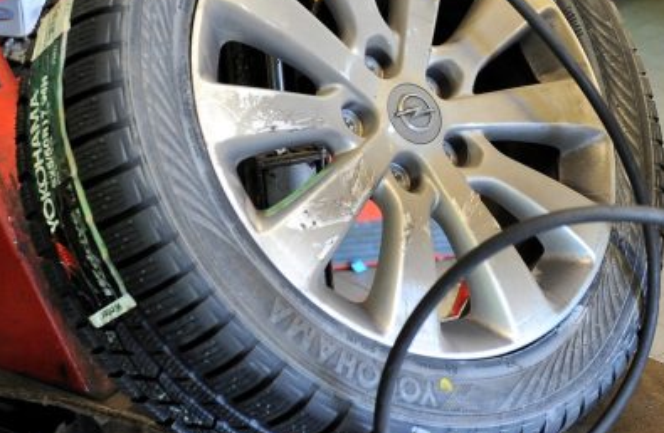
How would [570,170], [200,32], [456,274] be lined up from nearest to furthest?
[456,274] → [200,32] → [570,170]

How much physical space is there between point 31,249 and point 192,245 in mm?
433

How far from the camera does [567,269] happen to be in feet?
4.63

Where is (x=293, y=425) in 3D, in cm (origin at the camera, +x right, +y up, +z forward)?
(-3, -18, 119)

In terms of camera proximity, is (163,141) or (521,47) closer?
(163,141)

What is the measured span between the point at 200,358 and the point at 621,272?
50 cm

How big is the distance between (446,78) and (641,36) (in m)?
3.28

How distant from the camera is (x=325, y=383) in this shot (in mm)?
1191

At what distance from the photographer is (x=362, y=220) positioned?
2191 millimetres

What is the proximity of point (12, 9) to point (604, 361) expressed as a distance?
127 centimetres

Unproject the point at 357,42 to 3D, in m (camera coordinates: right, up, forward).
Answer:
(0.03, 0.19, 1.42)

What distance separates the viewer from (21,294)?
1.55 m

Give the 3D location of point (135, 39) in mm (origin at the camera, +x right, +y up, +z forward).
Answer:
(-179, 161, 1200)

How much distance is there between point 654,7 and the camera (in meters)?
4.85

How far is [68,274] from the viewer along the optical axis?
1.22 m

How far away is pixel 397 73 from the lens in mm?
1430

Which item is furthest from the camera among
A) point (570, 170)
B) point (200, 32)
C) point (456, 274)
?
point (570, 170)

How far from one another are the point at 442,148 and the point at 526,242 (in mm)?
172

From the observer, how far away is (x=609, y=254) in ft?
4.62

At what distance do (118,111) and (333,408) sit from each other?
0.32 metres

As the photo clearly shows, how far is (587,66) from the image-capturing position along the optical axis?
1.50 m

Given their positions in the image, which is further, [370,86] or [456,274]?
[370,86]
